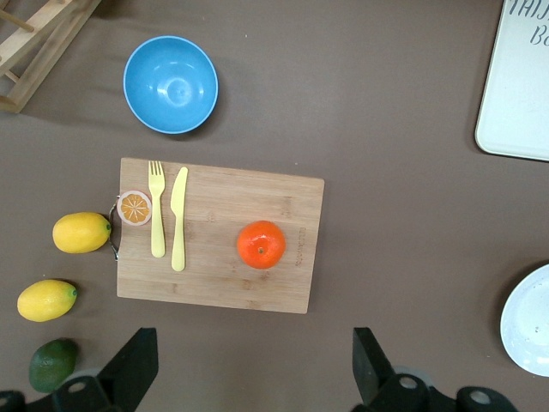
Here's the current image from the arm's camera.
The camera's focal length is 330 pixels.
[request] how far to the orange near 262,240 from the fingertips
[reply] 0.337 meters
